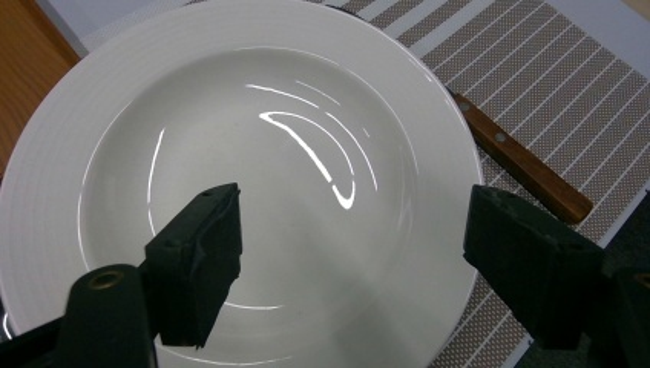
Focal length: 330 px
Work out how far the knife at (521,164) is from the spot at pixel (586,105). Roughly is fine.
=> 3 inches.
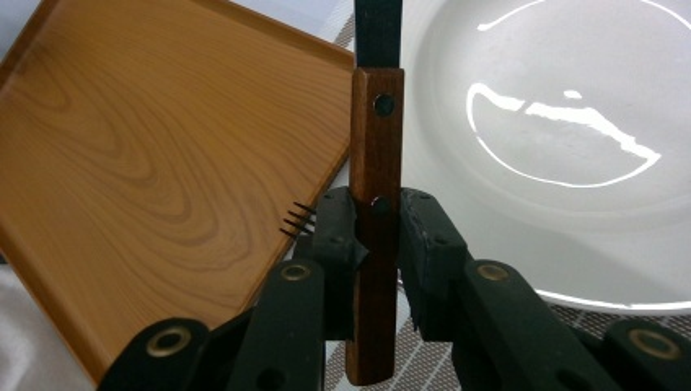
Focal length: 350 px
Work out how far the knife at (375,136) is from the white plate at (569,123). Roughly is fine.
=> 5 inches.
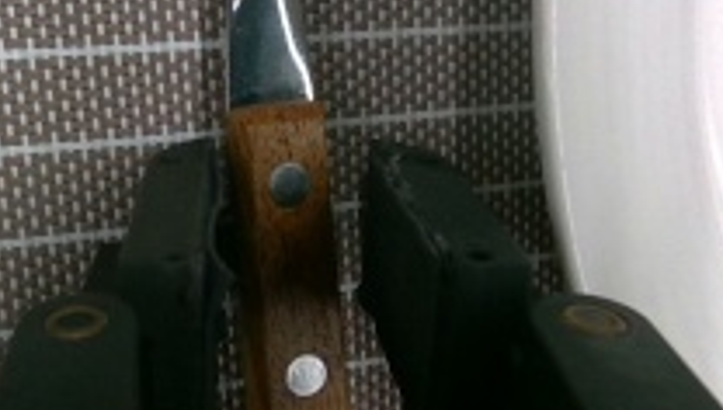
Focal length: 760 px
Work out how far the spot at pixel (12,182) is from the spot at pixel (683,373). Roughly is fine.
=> 3 inches.
